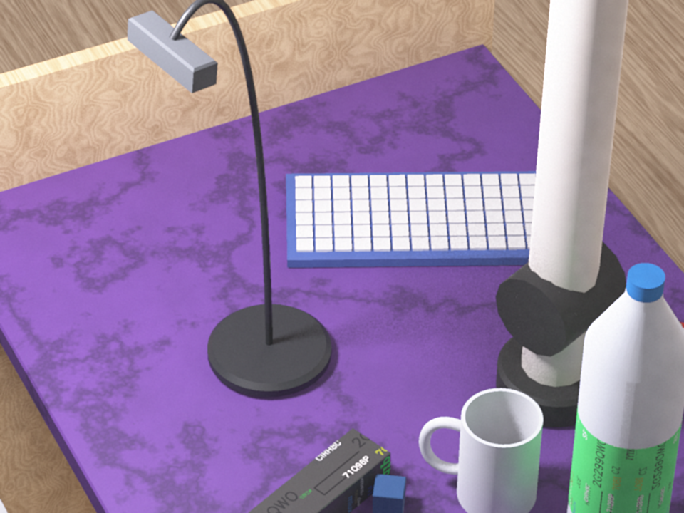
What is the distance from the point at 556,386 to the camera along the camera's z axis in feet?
7.64

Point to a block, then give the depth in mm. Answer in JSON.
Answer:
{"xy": [389, 494], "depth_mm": 2239}

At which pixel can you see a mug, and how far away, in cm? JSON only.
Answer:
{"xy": [493, 452], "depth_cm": 219.0}

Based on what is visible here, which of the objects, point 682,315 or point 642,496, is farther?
point 682,315

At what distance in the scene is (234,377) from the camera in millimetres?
2359

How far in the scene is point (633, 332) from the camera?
2044mm

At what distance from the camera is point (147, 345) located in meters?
2.41

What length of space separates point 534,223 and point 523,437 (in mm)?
194

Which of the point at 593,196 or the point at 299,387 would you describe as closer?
the point at 593,196

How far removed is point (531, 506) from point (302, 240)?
0.40 meters

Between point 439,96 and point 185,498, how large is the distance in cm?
62.5

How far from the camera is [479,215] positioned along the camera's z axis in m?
2.53

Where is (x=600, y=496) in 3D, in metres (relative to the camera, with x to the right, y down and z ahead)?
(0.220, 0.205, 2.155)

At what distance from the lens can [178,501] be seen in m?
2.27

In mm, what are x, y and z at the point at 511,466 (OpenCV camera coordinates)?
(148, 183, 2202)

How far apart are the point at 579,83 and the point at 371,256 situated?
45.7cm

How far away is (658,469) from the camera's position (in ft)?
7.00

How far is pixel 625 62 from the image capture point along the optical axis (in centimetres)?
392.8
